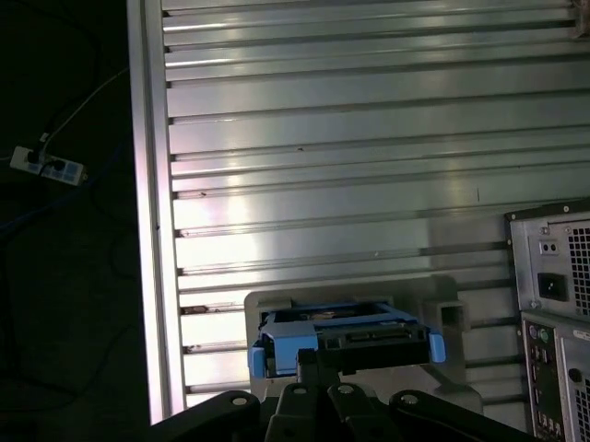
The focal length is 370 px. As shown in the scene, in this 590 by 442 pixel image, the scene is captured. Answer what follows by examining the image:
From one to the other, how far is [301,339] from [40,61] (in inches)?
58.01

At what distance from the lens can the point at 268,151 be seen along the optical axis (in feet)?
1.270

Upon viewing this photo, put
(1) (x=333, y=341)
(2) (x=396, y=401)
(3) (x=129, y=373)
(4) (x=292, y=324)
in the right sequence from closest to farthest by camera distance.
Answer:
(2) (x=396, y=401) < (1) (x=333, y=341) < (4) (x=292, y=324) < (3) (x=129, y=373)

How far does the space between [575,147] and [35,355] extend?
146.2cm

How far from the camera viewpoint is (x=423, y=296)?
37.4cm

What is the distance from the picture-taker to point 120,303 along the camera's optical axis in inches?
46.36

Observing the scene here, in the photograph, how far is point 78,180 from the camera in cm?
119.4

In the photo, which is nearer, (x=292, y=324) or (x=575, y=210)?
(x=292, y=324)

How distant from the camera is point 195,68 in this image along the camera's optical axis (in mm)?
392

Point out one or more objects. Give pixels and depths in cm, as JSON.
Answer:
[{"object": "disk", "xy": [343, 340], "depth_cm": 22.3}]

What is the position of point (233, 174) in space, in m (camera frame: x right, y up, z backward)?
(-0.063, 0.055, -0.385)

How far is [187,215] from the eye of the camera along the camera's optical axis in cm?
38.2

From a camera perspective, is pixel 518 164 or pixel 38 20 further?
pixel 38 20

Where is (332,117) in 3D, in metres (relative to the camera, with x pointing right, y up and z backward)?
(0.041, 0.116, -0.390)

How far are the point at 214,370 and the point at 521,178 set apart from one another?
15.01 inches

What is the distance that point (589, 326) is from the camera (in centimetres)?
29.2

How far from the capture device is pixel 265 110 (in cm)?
39.0

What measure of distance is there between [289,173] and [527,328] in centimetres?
28.6
